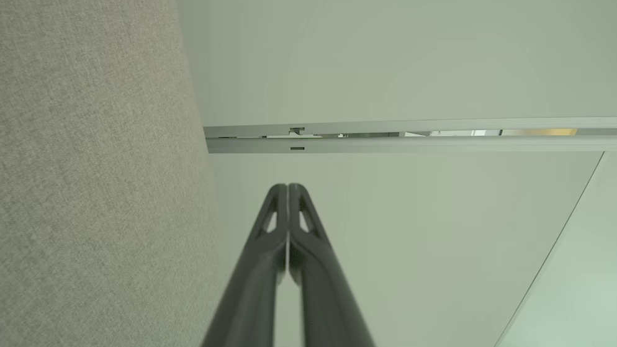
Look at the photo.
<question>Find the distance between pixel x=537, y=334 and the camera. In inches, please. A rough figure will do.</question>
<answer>Roughly 45in</answer>
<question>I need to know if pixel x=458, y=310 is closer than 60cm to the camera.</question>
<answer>No</answer>
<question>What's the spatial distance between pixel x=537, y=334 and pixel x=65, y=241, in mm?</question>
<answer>Roughly 1504mm</answer>
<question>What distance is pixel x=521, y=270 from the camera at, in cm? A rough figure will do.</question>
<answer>Roughly 99cm</answer>
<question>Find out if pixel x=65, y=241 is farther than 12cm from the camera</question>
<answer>Yes</answer>
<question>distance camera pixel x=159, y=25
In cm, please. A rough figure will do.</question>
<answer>Roughly 29cm</answer>
